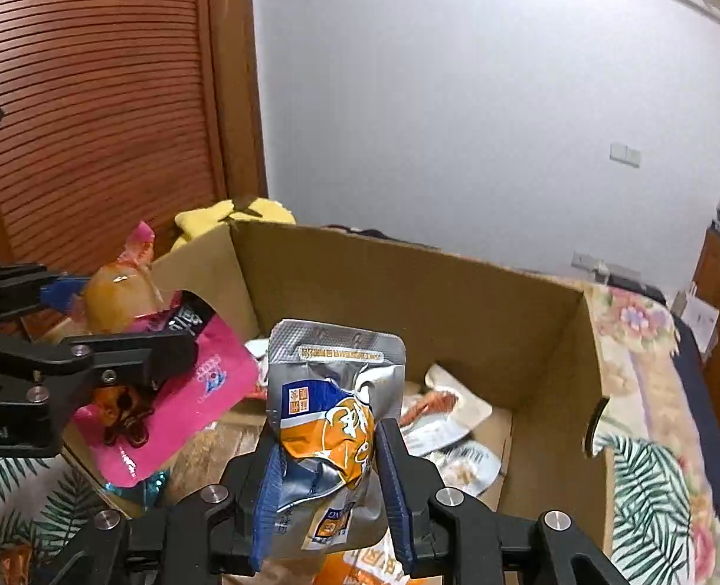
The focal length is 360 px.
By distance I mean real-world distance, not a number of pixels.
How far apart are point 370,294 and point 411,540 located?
237 mm

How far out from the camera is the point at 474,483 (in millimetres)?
213

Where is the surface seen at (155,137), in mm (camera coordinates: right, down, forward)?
(-523, -427, 787)

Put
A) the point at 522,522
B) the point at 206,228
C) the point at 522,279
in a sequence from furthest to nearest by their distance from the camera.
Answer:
the point at 206,228 > the point at 522,279 > the point at 522,522

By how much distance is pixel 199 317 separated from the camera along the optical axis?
14.0 cm

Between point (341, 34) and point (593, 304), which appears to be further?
point (341, 34)

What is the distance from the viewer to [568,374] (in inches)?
7.62

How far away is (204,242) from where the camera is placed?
0.29 m

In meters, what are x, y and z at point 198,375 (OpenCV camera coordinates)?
(-0.065, 0.033, 0.134)

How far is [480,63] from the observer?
141.4 cm

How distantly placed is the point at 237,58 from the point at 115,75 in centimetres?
119.9

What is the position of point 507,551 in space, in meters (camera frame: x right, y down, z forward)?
(0.034, 0.055, 0.060)

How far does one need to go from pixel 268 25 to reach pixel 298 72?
1.231ft

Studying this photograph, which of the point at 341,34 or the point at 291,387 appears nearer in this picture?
the point at 291,387

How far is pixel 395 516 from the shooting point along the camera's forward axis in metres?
0.07

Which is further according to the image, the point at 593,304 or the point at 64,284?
the point at 593,304

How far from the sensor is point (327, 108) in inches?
71.29

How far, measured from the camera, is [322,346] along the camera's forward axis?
0.12 metres

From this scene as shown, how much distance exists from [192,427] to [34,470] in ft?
0.81

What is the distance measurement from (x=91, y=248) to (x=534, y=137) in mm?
1802

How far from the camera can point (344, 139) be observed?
6.141 feet

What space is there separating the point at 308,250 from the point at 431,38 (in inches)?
66.87

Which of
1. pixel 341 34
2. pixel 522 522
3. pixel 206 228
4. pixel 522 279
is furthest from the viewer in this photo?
pixel 341 34
